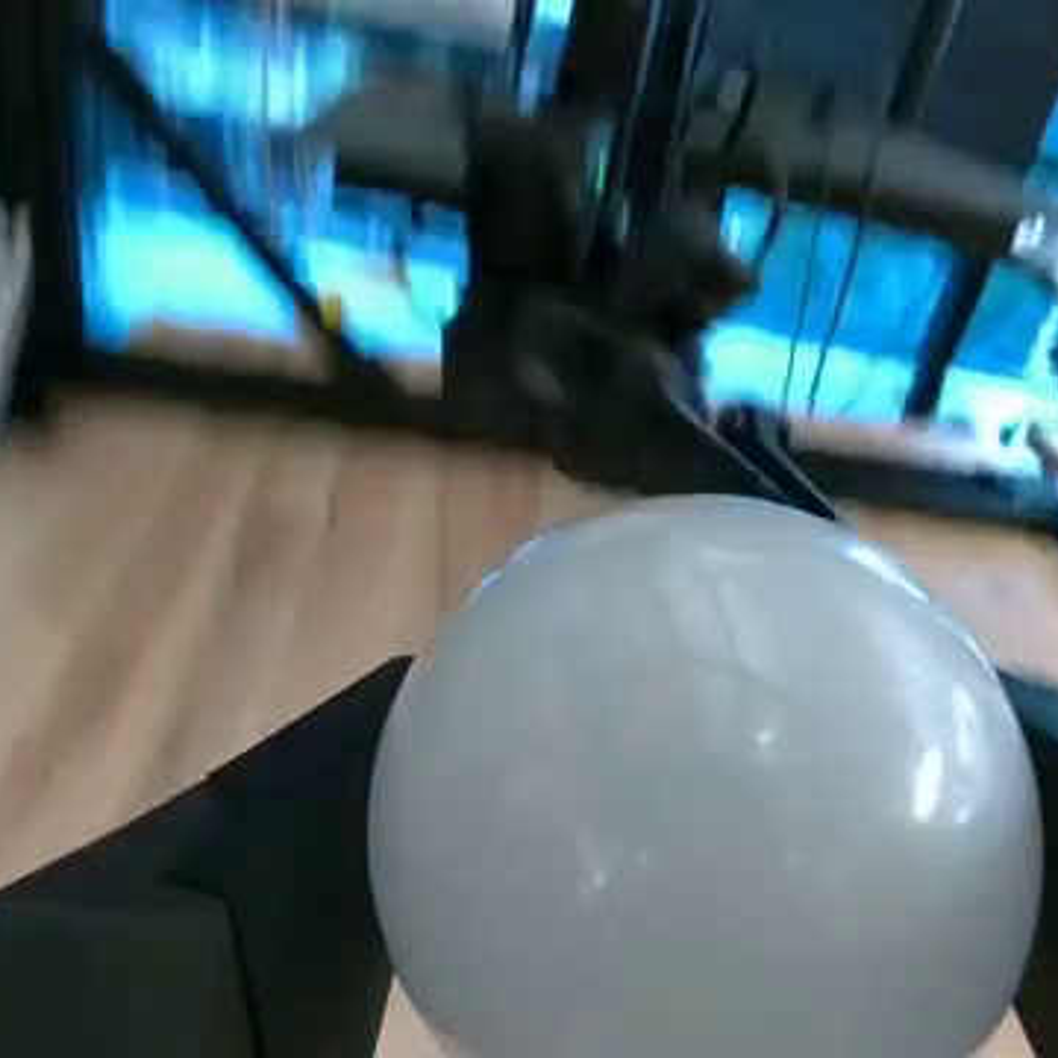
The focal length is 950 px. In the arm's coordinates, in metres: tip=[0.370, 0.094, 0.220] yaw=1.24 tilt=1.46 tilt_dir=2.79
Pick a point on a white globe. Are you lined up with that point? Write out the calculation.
White globe: pixel (709, 771)
Where the gripper would land if lowered straight down: below the image
Gap right in the image ≈ -0.005 m
Gap up in the image ≈ -0.035 m (as if seen from straight overhead; perspective puts the point's pixel above the landing spot)
Image right, in the arm's axes = (cos(yaw), sin(yaw)) = (cos(1.24), sin(1.24)) = (0.325, 0.946)
Image up, in the arm's axes = (-sin(yaw), cos(yaw)) = (-0.946, 0.325)
Move = gap right × image right + gap up × image up = -0.005 × (0.325, 0.946) + (-0.035) × (-0.946, 0.325) = (0.031, -0.016) m
Goal = tip + move = (0.370, 0.094) + (0.031, -0.016) = (0.401, 0.078) m
Distance to move = √(0.031² + (-0.016)²) = 0.035 m
Lined up (within 0.02 m)? 0.035 ≥ 0.02, so no
